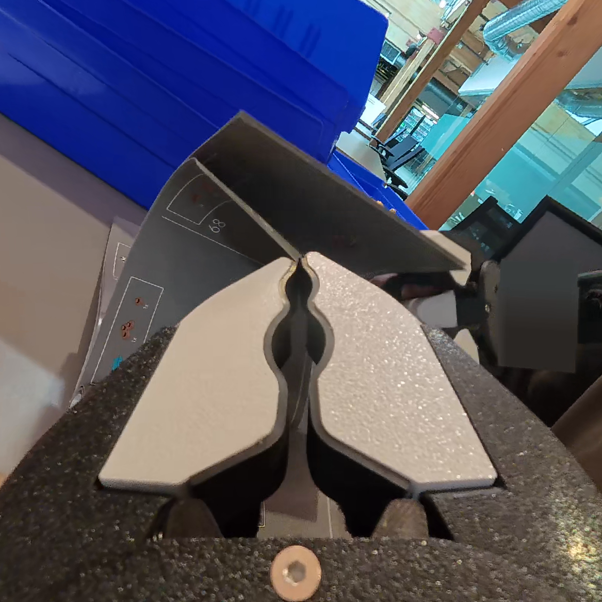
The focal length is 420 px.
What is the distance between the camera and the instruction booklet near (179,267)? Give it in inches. roughly 6.4in
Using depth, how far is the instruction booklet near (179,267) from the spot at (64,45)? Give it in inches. roughly 10.6in
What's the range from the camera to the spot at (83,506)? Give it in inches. roughly 2.4in
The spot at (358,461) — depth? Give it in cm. roughly 6.8cm
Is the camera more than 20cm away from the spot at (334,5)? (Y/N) Y
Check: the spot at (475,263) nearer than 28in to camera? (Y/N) Y
